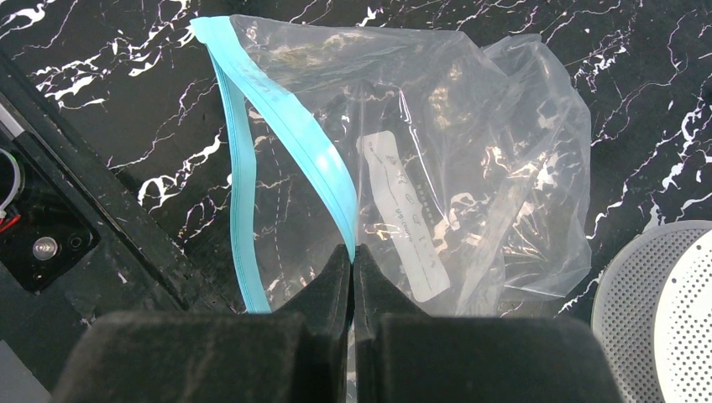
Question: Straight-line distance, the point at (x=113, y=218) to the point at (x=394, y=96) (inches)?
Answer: Around 10.6 inches, point to point.

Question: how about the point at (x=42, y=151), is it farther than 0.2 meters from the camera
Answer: Yes

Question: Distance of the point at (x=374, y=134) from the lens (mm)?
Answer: I'd estimate 319 millimeters.

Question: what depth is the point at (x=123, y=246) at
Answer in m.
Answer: Estimated at 0.315 meters.

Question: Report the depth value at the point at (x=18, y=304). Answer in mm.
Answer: Its depth is about 303 millimeters.

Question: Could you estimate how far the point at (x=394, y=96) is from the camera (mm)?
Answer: It's roughly 323 millimeters from the lens.

